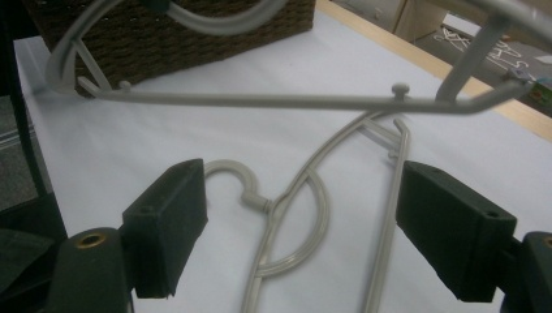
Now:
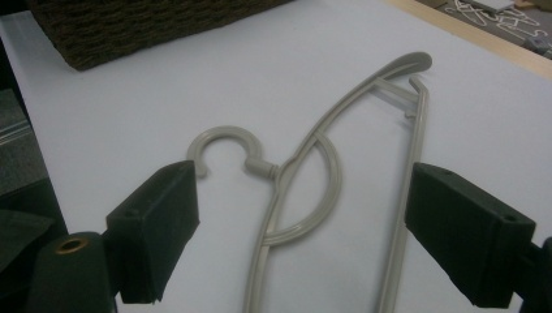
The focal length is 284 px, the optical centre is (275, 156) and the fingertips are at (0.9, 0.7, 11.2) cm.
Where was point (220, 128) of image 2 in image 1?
[219, 162]
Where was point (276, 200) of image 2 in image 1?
[269, 233]
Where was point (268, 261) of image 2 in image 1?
[260, 292]
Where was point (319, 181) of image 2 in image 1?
[309, 216]
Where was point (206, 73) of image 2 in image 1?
[207, 106]
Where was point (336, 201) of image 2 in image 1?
[324, 236]
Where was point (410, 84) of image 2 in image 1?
[395, 125]
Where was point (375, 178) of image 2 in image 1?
[360, 213]
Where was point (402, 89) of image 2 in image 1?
[387, 130]
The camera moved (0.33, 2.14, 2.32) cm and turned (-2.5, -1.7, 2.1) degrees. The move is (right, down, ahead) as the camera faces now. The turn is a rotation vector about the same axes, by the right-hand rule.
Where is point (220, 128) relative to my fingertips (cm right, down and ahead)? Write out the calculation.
Match in image 1: (219, 162)
Lens distortion: small
With the camera's turn undone = (219, 162) rotated by (2.5, 1.7, -2.1) degrees = (228, 151)
Shift in y = 151 - 128 = 23 px
Pixels from centre = 151 - 156 = -5 px
Depth = (focal length × move down - pixels from centre × move ahead) / shift = (284 × 2.14 - (-5) × 2.32) / 23 = (607.76 - (-11.6)) / 23 = 619.36 / 23 = 26.9 cm
Right of the camera = (x - centre x) × depth / focal length = (220 - 275) × 26.9 / 284 = -5.2 cm
Down from the camera = (y - centre y) × depth / focal length = (128 - 156) × 26.9 / 284 = -2.7 cm
Offset = (right, down, depth) - fingertips = (-5.2, -2.7, 26.9) - (0.9, 0.7, 11.2) = (-6.1, -3.4, 15.7) cm
Would closing now pinch that exact spot? no
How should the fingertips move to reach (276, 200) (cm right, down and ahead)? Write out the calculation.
Match in image 1: (269, 233)
Lens distortion: small
With the camera's turn undone = (269, 233) rotated by (2.5, 1.7, -2.1) degrees = (280, 220)
Shift in y = 220 - 200 = 20 px
Pixels from centre = 220 - 156 = 64 px
Depth = (focal length × move down - pixels from centre × move ahead) / shift = (284 × 2.14 - 64 × 2.32) / 20 = (607.76 - 148.48) / 20 = 459.28 / 20 = 23.0 cm
Right of the camera = (x - centre x) × depth / focal length = (276 - 275) × 23.0 / 284 = 0.1 cm
Down from the camera = (y - centre y) × depth / focal length = (200 - 156) × 23.0 / 284 = 3.6 cm
Offset = (right, down, depth) - fingertips = (0.1, 3.6, 23.0) - (0.9, 0.7, 11.2) = (-0.8, 2.9, 11.8) cm
Would closing now pinch that exact spot? no
